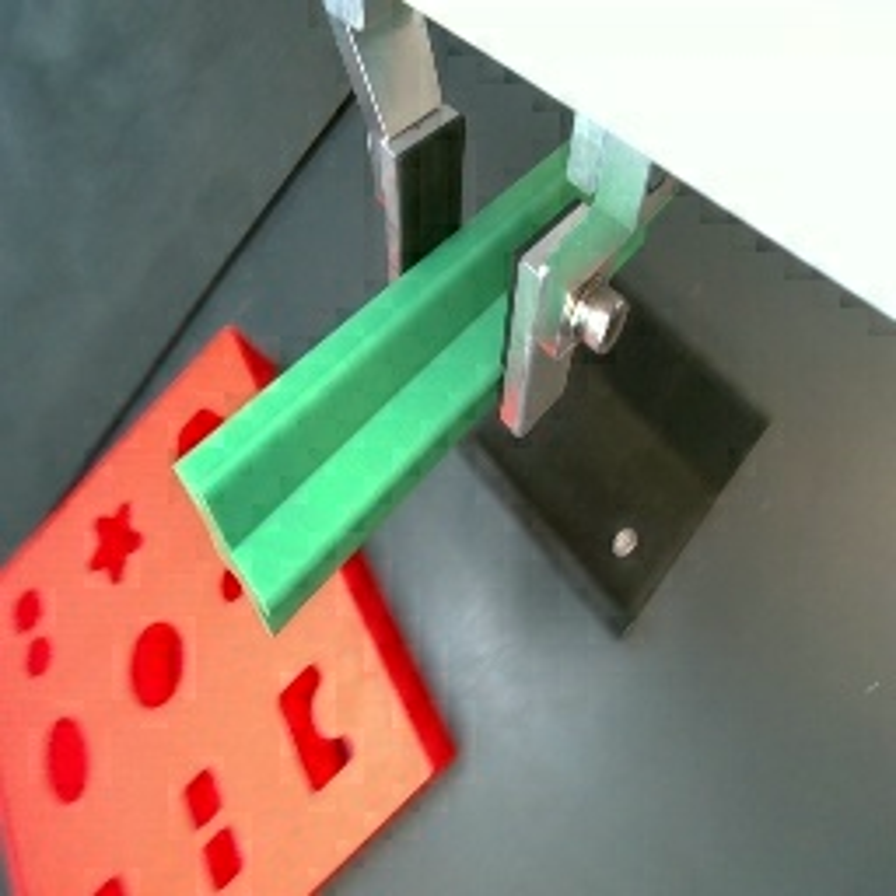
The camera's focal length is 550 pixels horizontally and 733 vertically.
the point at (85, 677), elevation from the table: 5 cm.
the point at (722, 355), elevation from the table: 0 cm.
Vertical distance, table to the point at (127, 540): 5 cm.
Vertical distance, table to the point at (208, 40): 7 cm.
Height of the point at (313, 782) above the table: 5 cm.
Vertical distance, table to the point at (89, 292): 5 cm.
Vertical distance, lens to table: 31 cm.
